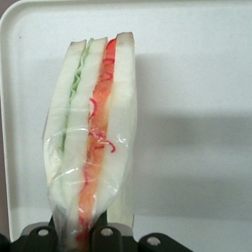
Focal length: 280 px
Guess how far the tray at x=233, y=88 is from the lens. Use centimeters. approximately 24.9cm
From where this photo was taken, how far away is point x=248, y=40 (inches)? approximately 9.4in
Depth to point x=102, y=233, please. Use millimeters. approximately 116mm
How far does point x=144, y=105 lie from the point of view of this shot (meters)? approximately 0.258m
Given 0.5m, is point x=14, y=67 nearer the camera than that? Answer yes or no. yes
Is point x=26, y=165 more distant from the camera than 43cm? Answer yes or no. no
